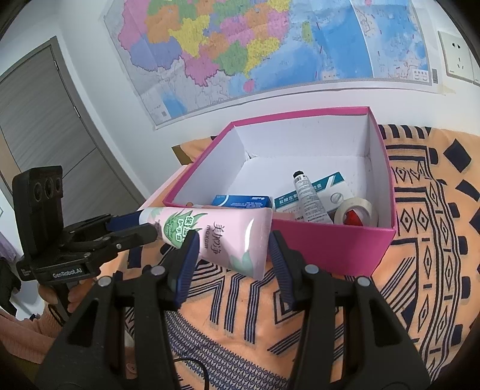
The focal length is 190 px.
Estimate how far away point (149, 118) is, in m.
0.696
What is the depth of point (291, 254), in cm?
8.9
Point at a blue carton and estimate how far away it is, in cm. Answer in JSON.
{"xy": [243, 201], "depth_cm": 30.8}
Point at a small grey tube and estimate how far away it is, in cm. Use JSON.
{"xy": [309, 195], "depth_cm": 23.5}
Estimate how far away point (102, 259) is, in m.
0.113
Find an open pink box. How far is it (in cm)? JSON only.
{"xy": [330, 243], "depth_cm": 14.3}
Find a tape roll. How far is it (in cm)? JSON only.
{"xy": [356, 210], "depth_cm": 20.6}
